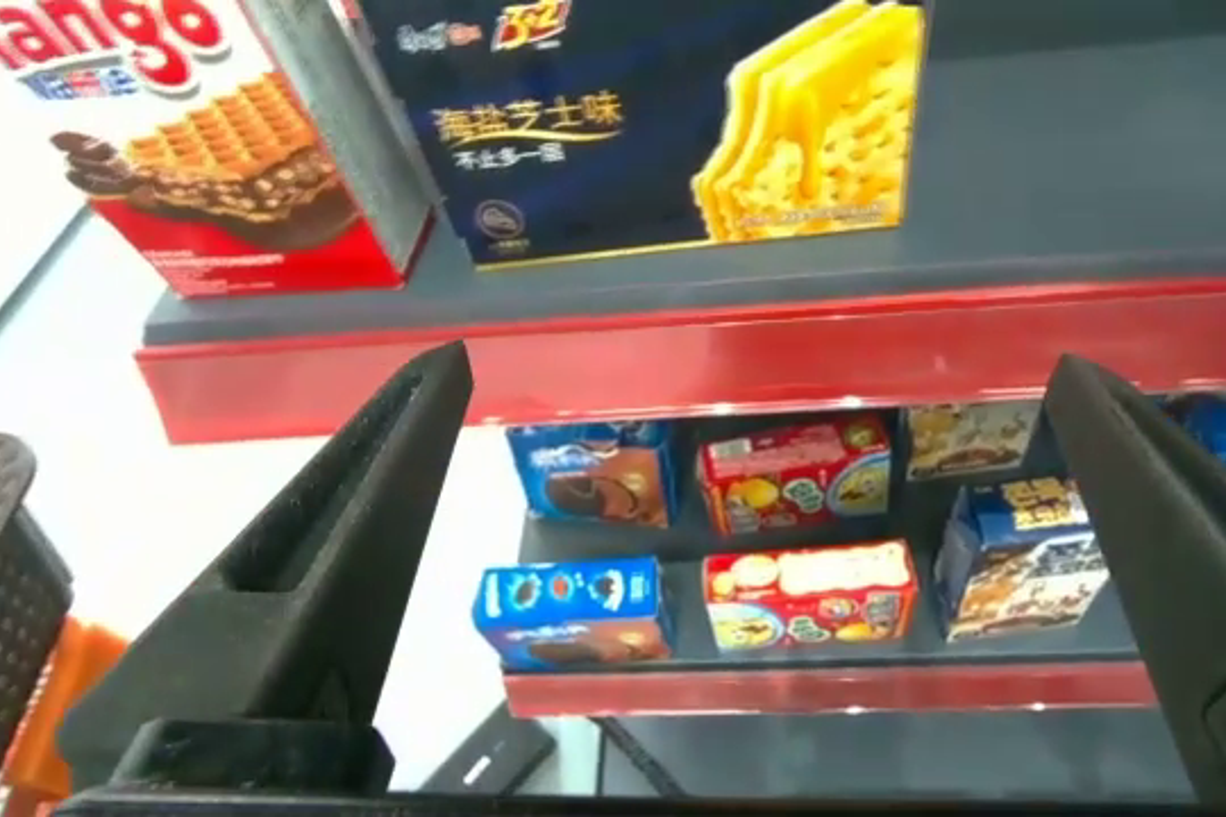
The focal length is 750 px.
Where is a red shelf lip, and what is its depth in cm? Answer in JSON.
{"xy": [1104, 684], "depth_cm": 55.4}
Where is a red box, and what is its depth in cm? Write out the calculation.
Location: (798, 597)
Endpoints: (708, 604), (916, 588)
Apparent size = sqrt((916 - 708)^2 + (604 - 588)^2) = 209 px
True size: about 14.7 cm
Depth = focal length * true size / apparent size = 750 * 14.7 / 209 = 52.8 cm
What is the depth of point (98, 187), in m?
0.236
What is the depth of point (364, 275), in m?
0.267
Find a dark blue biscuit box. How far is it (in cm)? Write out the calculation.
Location: (570, 613)
Endpoints: (476, 622), (663, 606)
Apparent size = sqrt((663 - 476)^2 + (622 - 606)^2) = 188 px
True size: about 13.6 cm
Depth = focal length * true size / apparent size = 750 * 13.6 / 188 = 54.3 cm
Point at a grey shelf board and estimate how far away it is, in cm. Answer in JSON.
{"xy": [1165, 137], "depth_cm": 28.6}
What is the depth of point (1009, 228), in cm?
25.8
